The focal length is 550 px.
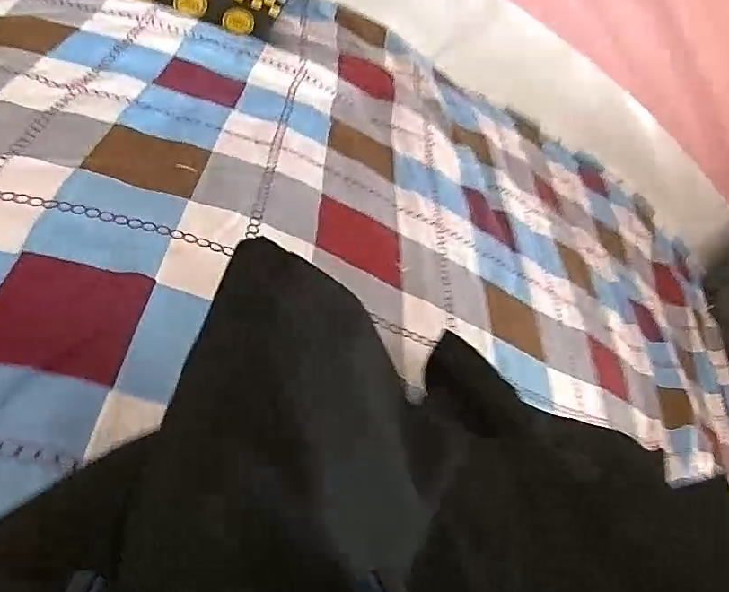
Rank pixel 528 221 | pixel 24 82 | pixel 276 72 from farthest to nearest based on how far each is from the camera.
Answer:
pixel 528 221, pixel 276 72, pixel 24 82

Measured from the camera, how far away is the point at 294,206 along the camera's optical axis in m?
0.386

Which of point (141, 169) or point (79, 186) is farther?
point (141, 169)

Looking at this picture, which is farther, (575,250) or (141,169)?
(575,250)

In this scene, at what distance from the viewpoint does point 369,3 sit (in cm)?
71.7

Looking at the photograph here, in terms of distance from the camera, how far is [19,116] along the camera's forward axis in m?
0.297

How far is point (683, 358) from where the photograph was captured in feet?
2.511

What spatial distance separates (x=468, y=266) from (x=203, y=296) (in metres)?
0.265

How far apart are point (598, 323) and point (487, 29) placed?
454 mm

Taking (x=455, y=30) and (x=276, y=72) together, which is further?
(x=455, y=30)

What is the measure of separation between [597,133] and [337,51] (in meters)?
0.505

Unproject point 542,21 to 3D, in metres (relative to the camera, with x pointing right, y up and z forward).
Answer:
(0.287, 0.426, 0.738)

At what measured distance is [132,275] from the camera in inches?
10.38

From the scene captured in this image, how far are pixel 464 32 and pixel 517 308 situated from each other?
484mm

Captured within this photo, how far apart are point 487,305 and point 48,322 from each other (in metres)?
0.341

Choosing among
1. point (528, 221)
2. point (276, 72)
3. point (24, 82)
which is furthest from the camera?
point (528, 221)

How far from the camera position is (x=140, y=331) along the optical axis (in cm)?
24.4

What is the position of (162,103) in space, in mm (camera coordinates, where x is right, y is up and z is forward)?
(-145, 156, 393)

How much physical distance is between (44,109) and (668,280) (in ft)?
3.040

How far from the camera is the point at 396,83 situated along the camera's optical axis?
0.634 metres

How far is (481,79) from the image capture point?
81.1 cm

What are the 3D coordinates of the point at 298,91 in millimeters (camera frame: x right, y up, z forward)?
(-54, 203, 519)

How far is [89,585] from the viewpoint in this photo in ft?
0.289
